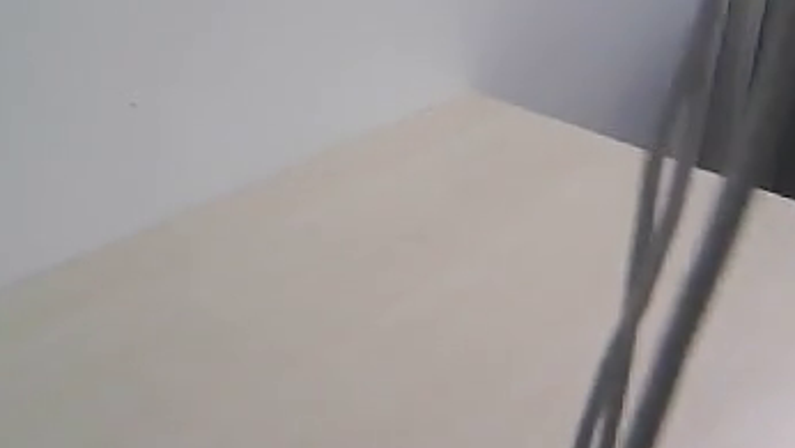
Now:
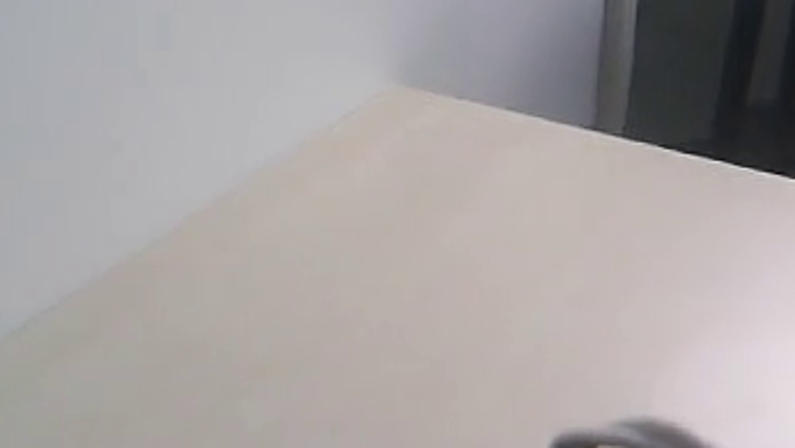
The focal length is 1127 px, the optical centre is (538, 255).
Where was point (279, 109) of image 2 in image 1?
[327, 93]
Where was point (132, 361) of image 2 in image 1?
[99, 338]
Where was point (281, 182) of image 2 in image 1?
[319, 172]
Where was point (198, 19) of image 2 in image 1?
out of view
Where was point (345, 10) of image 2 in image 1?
out of view
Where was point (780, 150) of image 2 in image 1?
out of view
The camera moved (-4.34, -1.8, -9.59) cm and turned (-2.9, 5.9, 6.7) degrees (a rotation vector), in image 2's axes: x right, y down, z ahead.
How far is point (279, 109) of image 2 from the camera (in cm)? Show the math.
Same point in image 1: (327, 93)
Lens distortion: small
With the camera's turn undone = (327, 93) rotated by (2.9, -5.9, -6.7) degrees = (180, 63)
Parallax in x = 180 - 279 = -99 px
Pixels from centre = 180 - 538 = -358 px
Depth = (focal length * move right - pixels from centre * move ahead) / parallax = (1127 * (-4.34) - (-358) * (-9.59)) / (-99) = (-4891.18 - 3433.22) / (-99) = -8324.4 / (-99) = 84.1 cm
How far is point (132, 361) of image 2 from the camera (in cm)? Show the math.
Same point in image 1: (99, 338)
Lens distortion: small
With the camera's turn undone = (99, 338) rotated by (2.9, -5.9, -6.7) degrees = (-28, 343)
Parallax in x = -28 - 132 = -160 px
Pixels from centre = -28 - 538 = -566 px
Depth = (focal length * move right - pixels from centre * move ahead) / parallax = (1127 * (-4.34) - (-566) * (-9.59)) / (-160) = (-4891.18 - 5427.94) / (-160) = -10319.12 / (-160) = 64.5 cm
